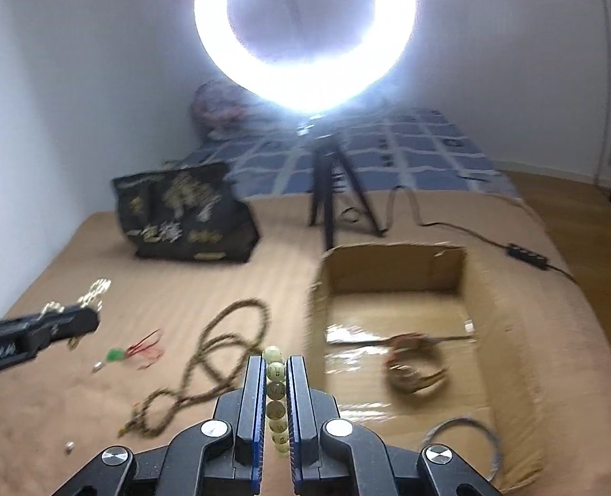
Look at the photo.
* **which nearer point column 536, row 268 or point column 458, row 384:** Point column 458, row 384
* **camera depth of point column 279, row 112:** 43.4 in
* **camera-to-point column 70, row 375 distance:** 11.9 in
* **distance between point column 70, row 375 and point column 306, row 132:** 17.1 in
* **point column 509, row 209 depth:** 20.4 in
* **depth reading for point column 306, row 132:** 15.6 in
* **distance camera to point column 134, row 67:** 31.2 in
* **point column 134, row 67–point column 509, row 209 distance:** 41.7 in
